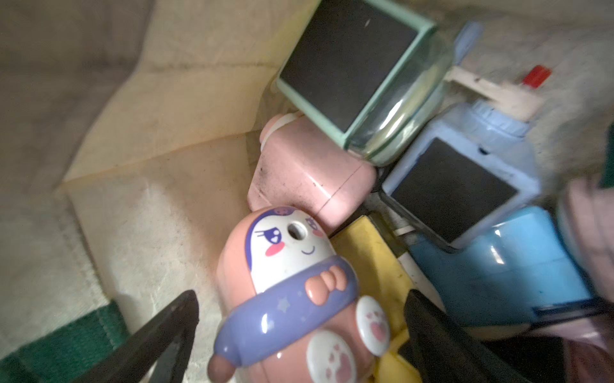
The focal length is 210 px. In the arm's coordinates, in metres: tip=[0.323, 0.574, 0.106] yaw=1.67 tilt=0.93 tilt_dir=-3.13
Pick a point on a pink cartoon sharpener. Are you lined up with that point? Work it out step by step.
Pink cartoon sharpener: at (292, 281)
Going straight down, the gripper lands at: (303, 308)
Gap right in the image ≈ -0.007 m
Gap up in the image ≈ 0.009 m
Image right, in the arm's axes = (cos(yaw), sin(yaw)) = (cos(1.67), sin(1.67)) = (-0.099, 0.995)
Image up, in the arm's axes = (-sin(yaw), cos(yaw)) = (-0.995, -0.099)
Move = gap right * image right + gap up * image up = -0.007 * (-0.099, 0.995) + 0.009 * (-0.995, -0.099) = (-0.008, -0.008) m
Goal = tip + move = (0.323, 0.574) + (-0.008, -0.008) = (0.315, 0.566) m
Distance to move = sqrt((-0.008)^2 + (-0.008)^2) = 0.011 m
Lined up (within 0.02 m)? 0.011 < 0.02, so yes
